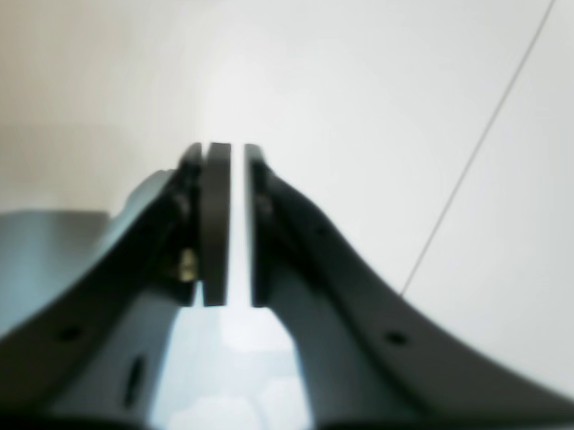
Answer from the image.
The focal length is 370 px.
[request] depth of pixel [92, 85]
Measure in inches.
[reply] Around 4.9 in.
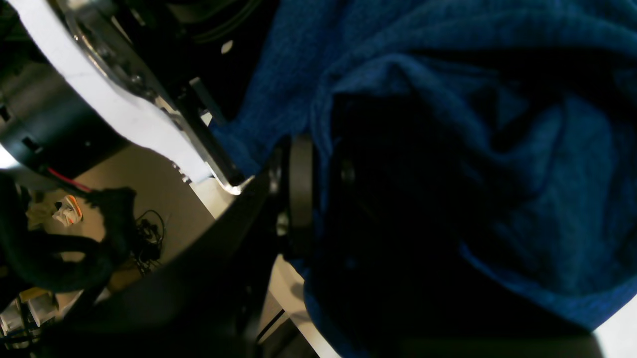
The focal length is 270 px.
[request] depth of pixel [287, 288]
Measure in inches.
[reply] Around 8.4 in.
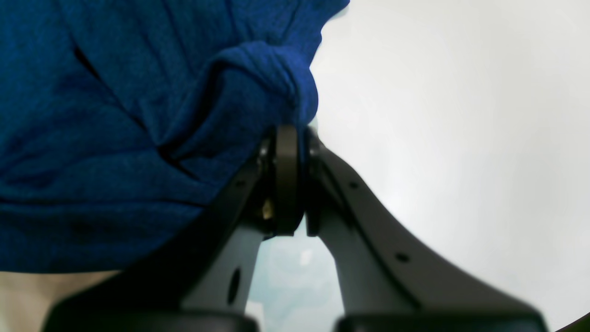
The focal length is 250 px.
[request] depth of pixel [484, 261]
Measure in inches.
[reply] Around 6.2 in.
